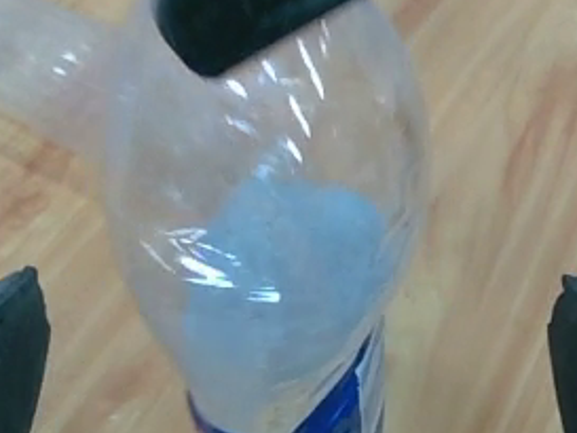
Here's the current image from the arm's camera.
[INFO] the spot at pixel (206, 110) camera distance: 140 mm.
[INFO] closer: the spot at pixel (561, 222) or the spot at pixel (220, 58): The spot at pixel (220, 58).
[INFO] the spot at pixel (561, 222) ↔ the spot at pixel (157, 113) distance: 300 mm.
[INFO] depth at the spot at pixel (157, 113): 142 mm.
